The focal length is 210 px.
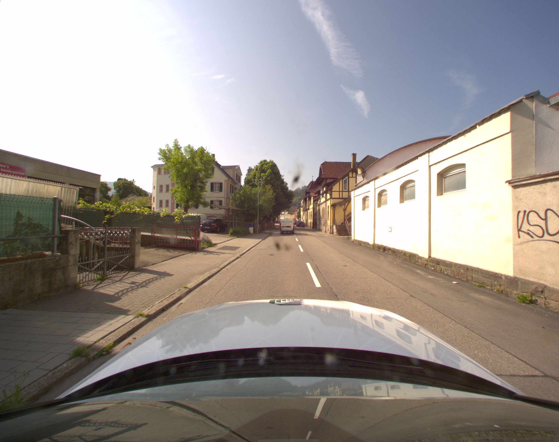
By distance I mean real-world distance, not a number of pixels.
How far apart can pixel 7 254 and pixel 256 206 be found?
21018mm

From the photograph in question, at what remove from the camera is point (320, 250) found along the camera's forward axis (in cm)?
1126

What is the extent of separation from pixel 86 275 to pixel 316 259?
6888 mm

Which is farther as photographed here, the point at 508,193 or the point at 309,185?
the point at 309,185

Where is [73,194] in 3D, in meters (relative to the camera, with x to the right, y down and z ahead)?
(-10.55, -1.27, 10.53)

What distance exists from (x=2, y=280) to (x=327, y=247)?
39.6 ft

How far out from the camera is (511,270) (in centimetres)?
448

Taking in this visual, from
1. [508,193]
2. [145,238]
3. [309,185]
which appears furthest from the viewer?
[309,185]

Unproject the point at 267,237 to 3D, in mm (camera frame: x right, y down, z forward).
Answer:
(-1636, 1745, 21121)

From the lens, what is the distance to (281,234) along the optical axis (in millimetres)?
25219

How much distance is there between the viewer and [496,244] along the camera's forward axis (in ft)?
15.8

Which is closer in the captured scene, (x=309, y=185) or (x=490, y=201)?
(x=490, y=201)

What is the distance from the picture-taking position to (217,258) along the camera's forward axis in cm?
834

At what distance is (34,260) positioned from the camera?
365 centimetres

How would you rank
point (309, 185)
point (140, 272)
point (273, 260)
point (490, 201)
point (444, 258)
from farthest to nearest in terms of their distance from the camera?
1. point (309, 185)
2. point (273, 260)
3. point (444, 258)
4. point (140, 272)
5. point (490, 201)

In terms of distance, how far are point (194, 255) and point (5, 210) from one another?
557 centimetres

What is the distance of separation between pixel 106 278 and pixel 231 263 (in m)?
3.55

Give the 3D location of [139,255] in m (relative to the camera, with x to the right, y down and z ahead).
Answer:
(-4.27, 1.05, 6.19)

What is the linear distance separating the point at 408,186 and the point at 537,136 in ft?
14.6

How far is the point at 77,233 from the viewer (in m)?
4.36

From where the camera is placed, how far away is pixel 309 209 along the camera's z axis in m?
56.6

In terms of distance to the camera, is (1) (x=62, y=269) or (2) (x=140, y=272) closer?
(1) (x=62, y=269)

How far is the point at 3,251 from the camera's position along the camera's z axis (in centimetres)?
340
